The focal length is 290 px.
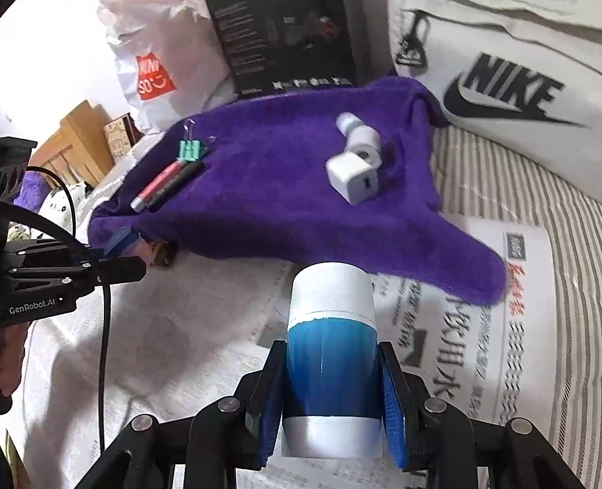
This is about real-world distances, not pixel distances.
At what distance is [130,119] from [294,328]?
0.91 metres

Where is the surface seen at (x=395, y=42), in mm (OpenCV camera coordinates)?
(97, -232, 261)

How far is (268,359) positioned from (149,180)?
320 mm

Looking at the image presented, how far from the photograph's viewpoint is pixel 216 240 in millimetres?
207

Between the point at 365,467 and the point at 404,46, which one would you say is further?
the point at 404,46

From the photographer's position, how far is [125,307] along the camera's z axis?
0.22 metres

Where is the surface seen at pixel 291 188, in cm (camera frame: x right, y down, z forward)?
(-0.8, -4.8, 24.7)

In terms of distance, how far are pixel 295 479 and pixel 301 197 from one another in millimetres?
198

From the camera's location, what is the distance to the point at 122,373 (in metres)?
0.17

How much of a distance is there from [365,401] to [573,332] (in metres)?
0.14

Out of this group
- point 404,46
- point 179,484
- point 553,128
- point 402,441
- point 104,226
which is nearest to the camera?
point 402,441

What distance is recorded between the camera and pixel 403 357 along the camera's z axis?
13.8cm

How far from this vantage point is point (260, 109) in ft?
1.11

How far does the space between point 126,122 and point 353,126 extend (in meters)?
0.78

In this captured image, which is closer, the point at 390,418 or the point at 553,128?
the point at 390,418

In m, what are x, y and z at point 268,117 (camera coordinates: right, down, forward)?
(-0.043, -0.158, 0.337)

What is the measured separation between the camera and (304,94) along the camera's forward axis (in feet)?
1.02

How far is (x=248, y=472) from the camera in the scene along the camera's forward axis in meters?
0.11

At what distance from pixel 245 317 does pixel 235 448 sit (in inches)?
4.78

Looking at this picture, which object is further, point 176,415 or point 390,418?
point 176,415

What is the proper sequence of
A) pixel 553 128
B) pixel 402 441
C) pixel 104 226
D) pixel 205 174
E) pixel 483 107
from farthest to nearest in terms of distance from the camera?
pixel 205 174
pixel 104 226
pixel 483 107
pixel 553 128
pixel 402 441

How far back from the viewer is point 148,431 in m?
0.06

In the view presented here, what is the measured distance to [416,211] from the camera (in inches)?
5.83
